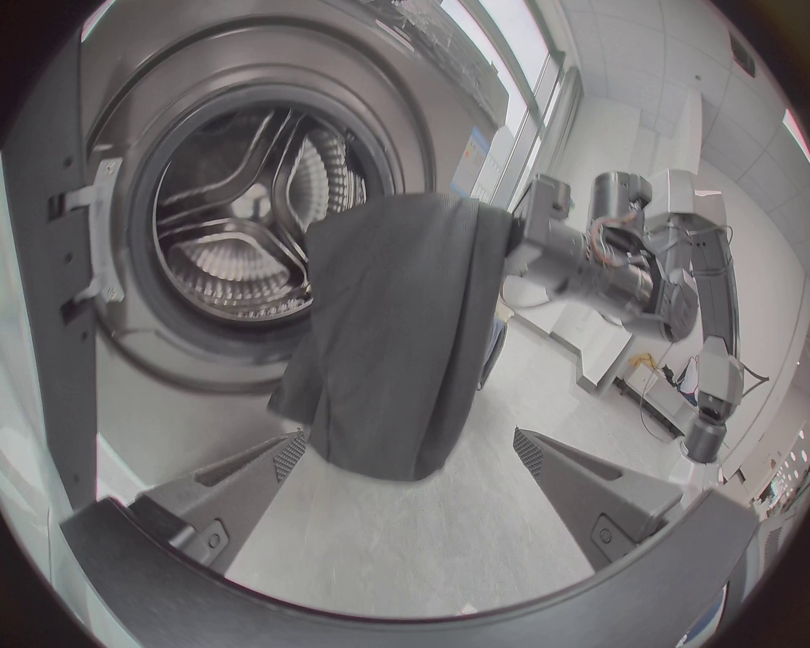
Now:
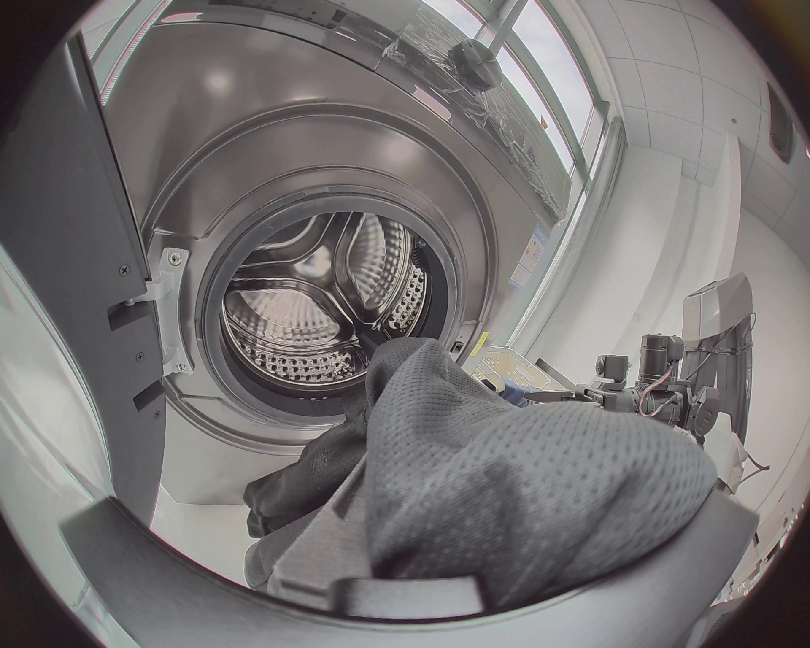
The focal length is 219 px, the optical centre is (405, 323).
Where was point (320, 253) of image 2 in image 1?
[259, 193]
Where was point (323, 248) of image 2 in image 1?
[261, 186]
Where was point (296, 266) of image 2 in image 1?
[235, 207]
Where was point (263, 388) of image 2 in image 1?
[203, 322]
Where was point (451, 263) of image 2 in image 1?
[383, 154]
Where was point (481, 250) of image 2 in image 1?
[416, 146]
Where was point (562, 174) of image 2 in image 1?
[497, 84]
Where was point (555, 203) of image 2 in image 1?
[491, 107]
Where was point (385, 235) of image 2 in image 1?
[326, 169]
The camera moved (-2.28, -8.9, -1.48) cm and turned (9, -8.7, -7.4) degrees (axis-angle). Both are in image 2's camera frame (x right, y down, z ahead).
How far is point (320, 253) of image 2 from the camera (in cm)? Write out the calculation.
In image 1: (259, 193)
Lens distortion: too large to triangulate
Estimated depth: about 44.8 cm
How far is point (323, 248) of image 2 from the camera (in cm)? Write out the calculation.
In image 1: (261, 186)
Lens distortion: too large to triangulate
Estimated depth: about 44.7 cm
